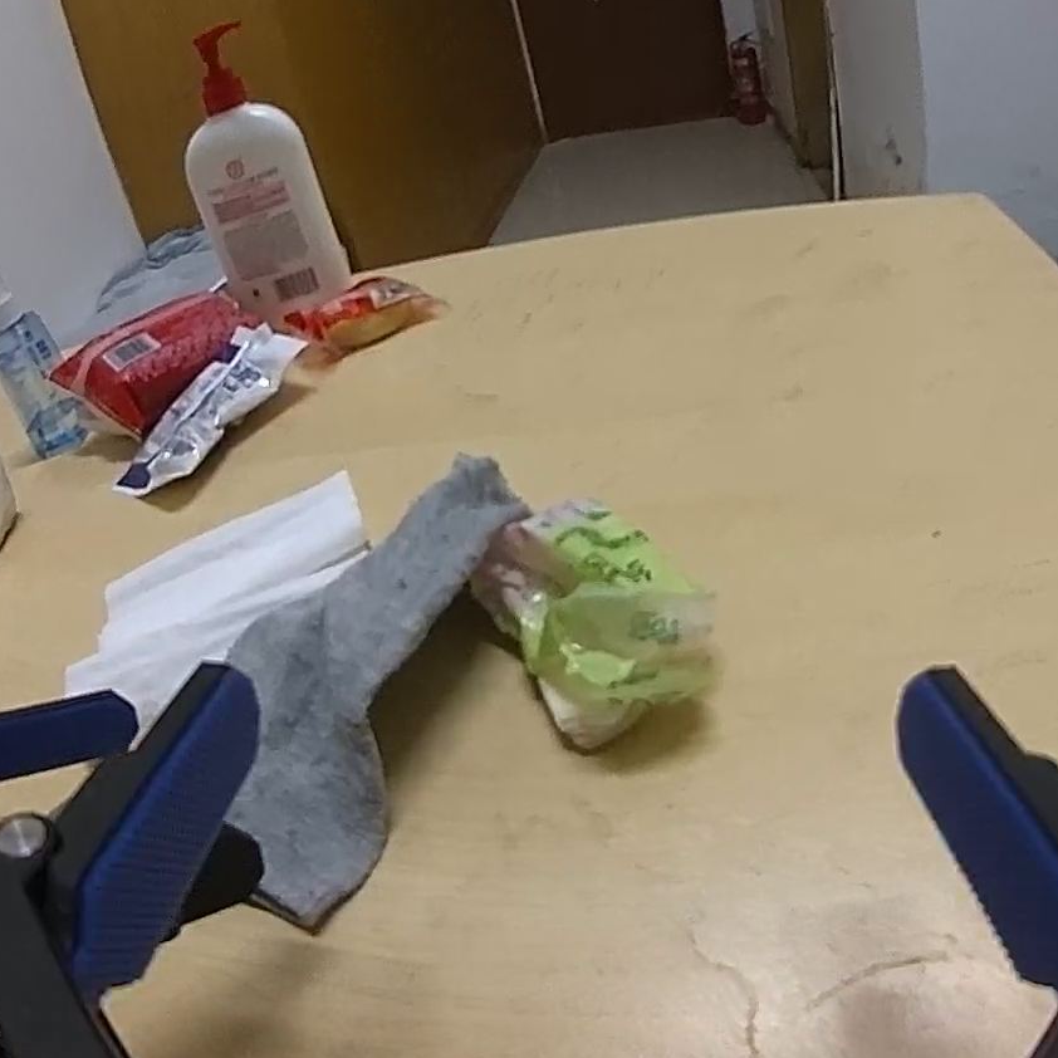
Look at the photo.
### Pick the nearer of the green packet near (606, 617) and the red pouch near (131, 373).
the green packet

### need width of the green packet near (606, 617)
1.8 in

